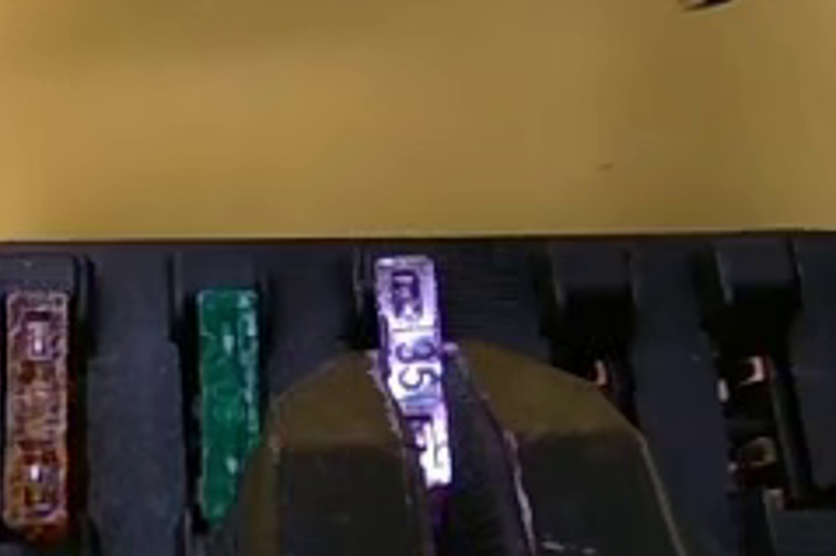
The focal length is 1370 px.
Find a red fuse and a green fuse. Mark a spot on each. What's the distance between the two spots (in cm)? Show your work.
Red fuse: at (33, 456), depth ~ 11.0 cm
Green fuse: at (229, 312), depth ~ 11.6 cm
Gap across the image ~ 1.9 cm
Depth gap = 11.6 - 11.0 = 0.6 cm
Straight-line distance = sqrt(gap across the image**2 + depth gap**2) = sqrt(1.9**2 + 0.6**2) = 2.0 cm
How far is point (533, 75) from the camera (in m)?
0.15
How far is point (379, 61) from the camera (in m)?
0.15
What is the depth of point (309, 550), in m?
0.07
